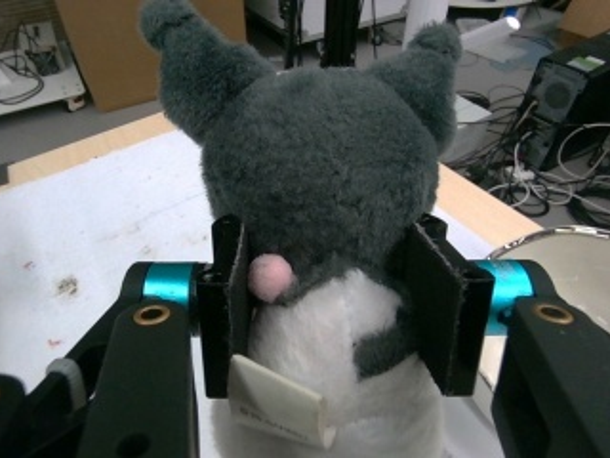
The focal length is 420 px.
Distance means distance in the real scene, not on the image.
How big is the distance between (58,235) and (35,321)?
0.323 feet

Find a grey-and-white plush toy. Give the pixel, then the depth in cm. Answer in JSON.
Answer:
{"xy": [317, 180], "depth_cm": 7.5}

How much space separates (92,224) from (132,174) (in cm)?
8.2

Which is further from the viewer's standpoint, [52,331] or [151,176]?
[151,176]

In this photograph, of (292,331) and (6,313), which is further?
(6,313)

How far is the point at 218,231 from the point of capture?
0.265 feet

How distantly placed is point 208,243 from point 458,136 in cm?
128.5

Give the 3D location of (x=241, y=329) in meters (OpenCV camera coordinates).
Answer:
(-0.012, 0.019, 0.077)

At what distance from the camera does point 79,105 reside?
172.5 cm

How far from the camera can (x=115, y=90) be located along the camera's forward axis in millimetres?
1732

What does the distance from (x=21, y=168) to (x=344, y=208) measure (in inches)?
21.63

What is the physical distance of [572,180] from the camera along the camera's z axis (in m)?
1.45

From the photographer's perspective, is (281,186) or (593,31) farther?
(593,31)

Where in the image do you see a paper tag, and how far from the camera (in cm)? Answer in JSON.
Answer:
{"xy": [279, 405], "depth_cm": 6.9}

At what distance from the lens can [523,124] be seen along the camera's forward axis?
1485 mm

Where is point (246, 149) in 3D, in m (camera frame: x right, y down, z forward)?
(-0.011, -0.015, 0.076)

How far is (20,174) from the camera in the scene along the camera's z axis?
47.9 cm

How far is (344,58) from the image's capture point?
1322 mm

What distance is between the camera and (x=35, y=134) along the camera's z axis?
5.364 feet
